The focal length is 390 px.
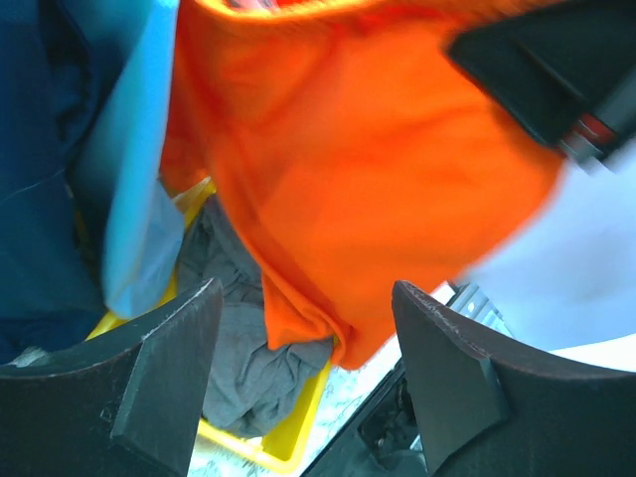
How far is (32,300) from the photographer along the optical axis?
0.953 ft

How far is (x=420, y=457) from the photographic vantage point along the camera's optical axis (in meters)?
0.525

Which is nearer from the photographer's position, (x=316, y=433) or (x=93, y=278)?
(x=93, y=278)

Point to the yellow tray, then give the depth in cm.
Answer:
(288, 437), 42.4 cm

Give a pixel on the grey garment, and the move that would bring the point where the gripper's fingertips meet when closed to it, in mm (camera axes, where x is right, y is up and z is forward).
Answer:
[234, 338], offset (-83, -89, 282)

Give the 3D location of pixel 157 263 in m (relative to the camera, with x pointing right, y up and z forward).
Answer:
(-0.168, -0.024, 0.427)

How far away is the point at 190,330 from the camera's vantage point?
4.41 inches

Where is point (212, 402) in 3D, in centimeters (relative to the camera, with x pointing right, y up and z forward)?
(-9.9, -16.2, 39.0)

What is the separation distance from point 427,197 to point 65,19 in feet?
0.669

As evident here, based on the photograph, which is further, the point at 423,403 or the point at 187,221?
the point at 187,221

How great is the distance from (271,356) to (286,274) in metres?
0.127

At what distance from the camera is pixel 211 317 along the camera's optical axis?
135 millimetres

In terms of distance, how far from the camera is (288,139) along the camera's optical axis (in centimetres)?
28.5

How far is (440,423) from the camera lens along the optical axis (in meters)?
0.098

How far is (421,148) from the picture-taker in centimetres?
23.3

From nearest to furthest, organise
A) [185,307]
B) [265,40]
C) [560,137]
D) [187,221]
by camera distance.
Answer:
[185,307] → [560,137] → [265,40] → [187,221]

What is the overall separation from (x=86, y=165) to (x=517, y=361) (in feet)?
0.881

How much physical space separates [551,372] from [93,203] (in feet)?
0.948

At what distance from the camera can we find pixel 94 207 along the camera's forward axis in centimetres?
27.6
